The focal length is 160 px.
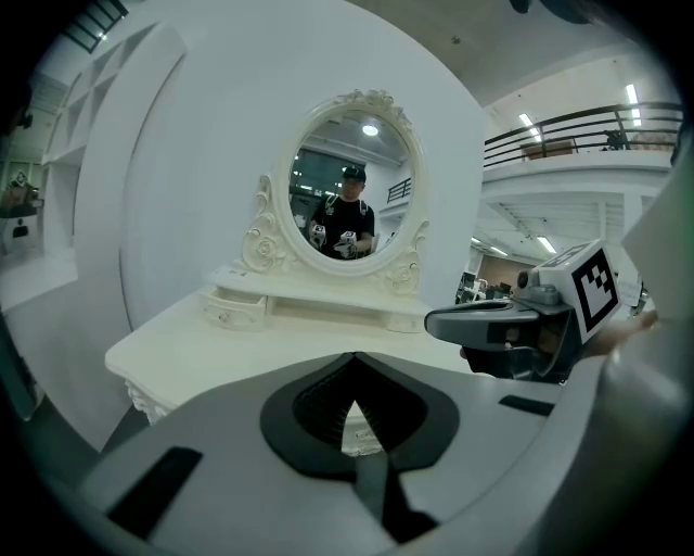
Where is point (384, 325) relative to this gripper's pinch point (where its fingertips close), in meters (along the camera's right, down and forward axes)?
(0.121, 0.124, 0.455)

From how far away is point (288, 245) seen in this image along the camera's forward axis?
0.518 m

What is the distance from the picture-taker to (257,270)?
51.1 centimetres

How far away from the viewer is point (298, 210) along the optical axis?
522mm

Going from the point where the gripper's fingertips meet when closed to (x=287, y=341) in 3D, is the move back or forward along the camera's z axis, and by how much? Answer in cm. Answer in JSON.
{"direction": "forward", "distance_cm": 26.8}

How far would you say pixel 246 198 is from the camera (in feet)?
1.530

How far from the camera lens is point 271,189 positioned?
453 mm

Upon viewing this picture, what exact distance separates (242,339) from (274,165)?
51.2 centimetres

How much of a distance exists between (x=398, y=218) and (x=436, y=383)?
0.623 metres

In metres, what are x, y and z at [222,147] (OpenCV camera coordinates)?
(-0.447, -0.459, 0.408)

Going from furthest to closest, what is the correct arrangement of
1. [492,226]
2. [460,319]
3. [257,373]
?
[492,226]
[257,373]
[460,319]

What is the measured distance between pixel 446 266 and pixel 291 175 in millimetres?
743

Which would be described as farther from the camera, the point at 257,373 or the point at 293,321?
the point at 293,321

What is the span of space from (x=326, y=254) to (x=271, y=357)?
14.69 inches

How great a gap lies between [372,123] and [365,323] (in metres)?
0.754

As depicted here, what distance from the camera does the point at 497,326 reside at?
103 mm

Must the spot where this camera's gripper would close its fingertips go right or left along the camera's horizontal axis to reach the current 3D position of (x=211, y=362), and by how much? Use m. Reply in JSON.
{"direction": "left", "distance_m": 0.270}

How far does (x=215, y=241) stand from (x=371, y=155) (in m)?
0.649

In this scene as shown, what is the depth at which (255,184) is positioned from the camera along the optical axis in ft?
1.502

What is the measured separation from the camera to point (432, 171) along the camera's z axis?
55.8 centimetres

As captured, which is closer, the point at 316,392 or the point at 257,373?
the point at 316,392

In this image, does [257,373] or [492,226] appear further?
[492,226]

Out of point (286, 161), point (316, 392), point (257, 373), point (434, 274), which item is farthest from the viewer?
point (434, 274)

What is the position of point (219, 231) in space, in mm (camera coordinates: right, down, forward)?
(-449, -153, 478)

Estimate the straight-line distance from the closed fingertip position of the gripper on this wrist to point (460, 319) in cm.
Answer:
8.9

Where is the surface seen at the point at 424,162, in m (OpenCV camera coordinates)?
(0.292, -0.434, 0.521)

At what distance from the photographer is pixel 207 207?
451 millimetres
